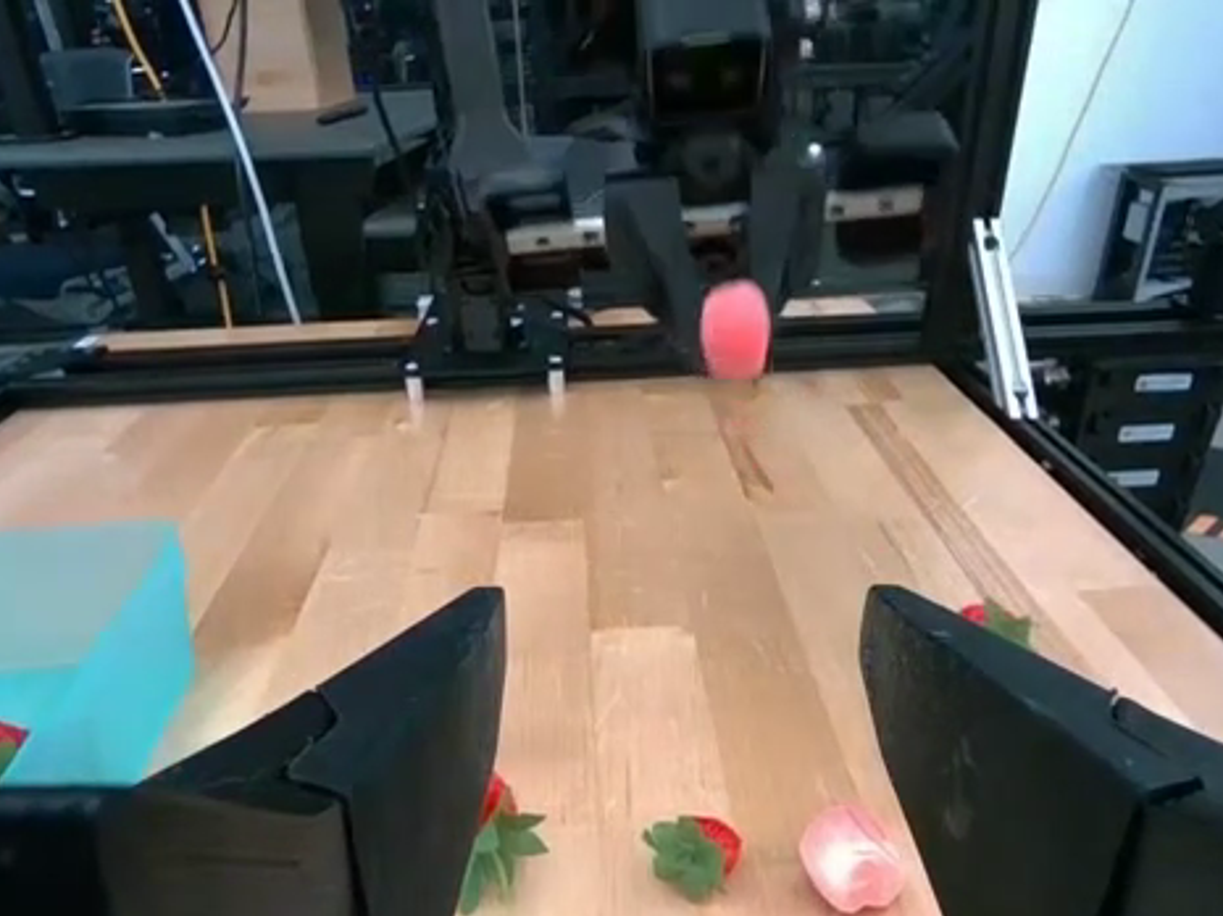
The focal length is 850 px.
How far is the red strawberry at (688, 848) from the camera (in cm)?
25.1
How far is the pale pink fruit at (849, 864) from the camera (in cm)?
25.5
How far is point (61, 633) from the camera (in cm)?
38.5
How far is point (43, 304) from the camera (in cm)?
284.4
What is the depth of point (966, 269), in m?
0.635
